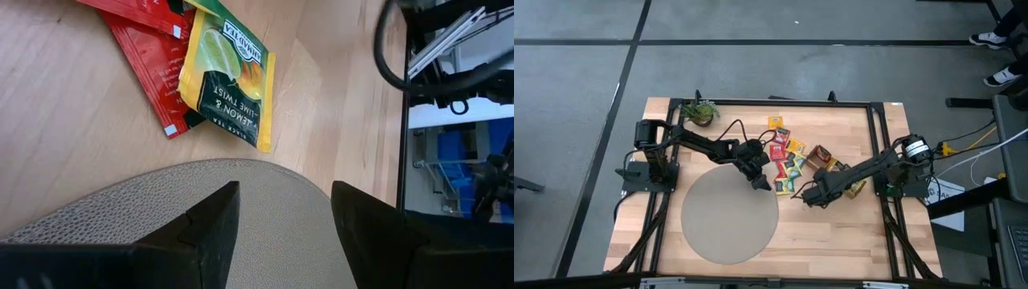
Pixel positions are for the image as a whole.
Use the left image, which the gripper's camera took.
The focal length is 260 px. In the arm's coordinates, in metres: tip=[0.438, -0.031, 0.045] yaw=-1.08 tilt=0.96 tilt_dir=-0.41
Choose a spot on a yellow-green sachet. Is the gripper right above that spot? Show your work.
Yellow-green sachet: at (228, 76)
Spot straight below the gripper: (213, 193)
Offset right in the image ≈ -0.005 m (measured in the arm's xy plane; from this camera angle, the point appears right of the landing spot)
Offset up in the image ≈ 0.061 m
Image right, in the arm's axes = (cos(yaw), sin(yaw)) = (cos(-1.08), sin(-1.08)) = (0.471, -0.882)
Image up, in the arm's axes = (-sin(yaw), cos(yaw)) = (0.882, 0.471)
Move = offset right × image right + offset up × image up = -0.005 × (0.471, -0.882) + 0.061 × (0.882, 0.471) = (0.051, 0.033) m
Goal = tip + move = (0.438, -0.031) + (0.051, 0.033) = (0.489, 0.002) m
Length of the move = √(0.051² + 0.033²) = 0.061 m
Lined up (within 0.02 m)? 0.061 ≥ 0.02, so no
